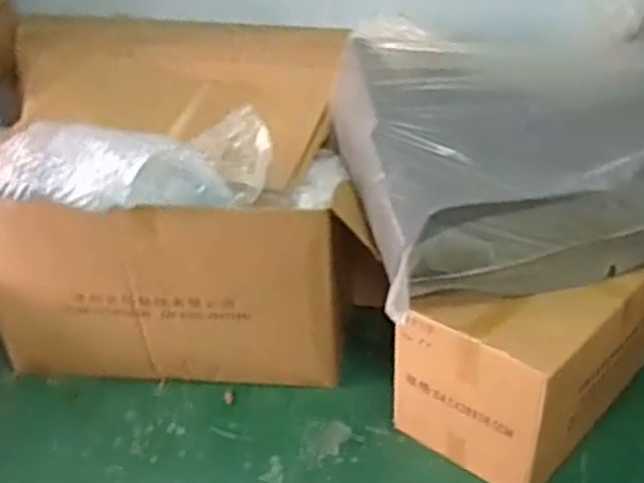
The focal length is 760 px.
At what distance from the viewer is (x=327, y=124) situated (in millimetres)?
1884

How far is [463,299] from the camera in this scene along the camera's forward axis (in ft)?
4.91

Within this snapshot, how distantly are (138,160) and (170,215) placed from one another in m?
0.17

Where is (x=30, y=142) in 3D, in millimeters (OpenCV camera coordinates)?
(-557, -186, 1654)

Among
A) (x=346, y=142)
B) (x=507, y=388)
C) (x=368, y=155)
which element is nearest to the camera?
(x=507, y=388)

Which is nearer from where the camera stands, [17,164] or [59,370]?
[17,164]

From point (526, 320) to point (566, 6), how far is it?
0.92 meters

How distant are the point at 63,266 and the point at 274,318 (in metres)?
0.45

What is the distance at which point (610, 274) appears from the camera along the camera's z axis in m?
1.59

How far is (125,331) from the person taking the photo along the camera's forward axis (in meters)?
1.80

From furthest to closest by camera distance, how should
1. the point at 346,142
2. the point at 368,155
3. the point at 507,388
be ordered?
1. the point at 346,142
2. the point at 368,155
3. the point at 507,388

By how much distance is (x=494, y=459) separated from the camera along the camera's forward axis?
1529 mm

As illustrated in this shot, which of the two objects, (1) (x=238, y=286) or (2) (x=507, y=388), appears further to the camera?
(1) (x=238, y=286)

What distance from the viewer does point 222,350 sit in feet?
5.97

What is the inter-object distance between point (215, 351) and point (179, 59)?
0.73 metres

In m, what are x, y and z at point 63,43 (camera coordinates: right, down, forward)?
(-0.604, -0.466, 2.036)

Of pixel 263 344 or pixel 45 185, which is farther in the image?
pixel 263 344

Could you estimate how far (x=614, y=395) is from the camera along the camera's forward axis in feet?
5.73

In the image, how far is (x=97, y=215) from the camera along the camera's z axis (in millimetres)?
1711

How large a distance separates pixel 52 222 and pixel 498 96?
1.02 metres

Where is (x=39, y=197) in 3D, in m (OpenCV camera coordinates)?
(-0.533, -0.076, 1.614)

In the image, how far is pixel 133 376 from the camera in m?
1.88

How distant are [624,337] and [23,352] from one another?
1369mm
